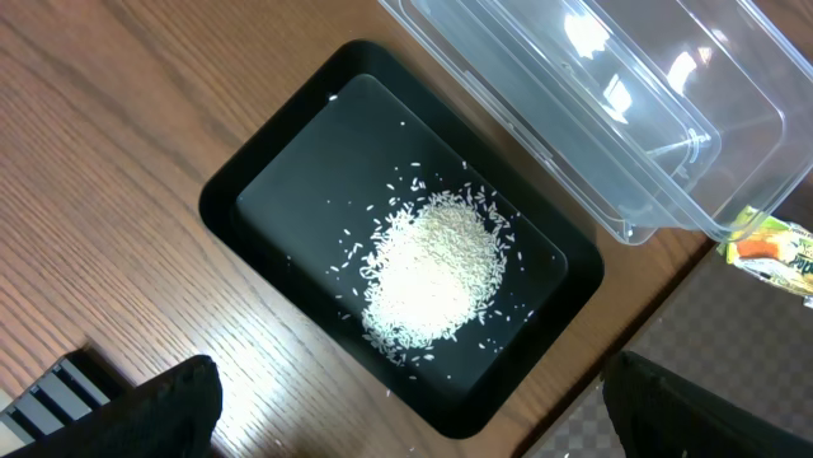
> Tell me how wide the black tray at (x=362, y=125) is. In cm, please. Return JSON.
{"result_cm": 20.4}
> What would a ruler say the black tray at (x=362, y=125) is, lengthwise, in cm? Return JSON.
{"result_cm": 29.5}
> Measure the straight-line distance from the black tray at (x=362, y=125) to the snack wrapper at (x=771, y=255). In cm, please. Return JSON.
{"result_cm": 37.5}
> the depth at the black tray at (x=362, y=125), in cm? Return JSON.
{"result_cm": 34.8}
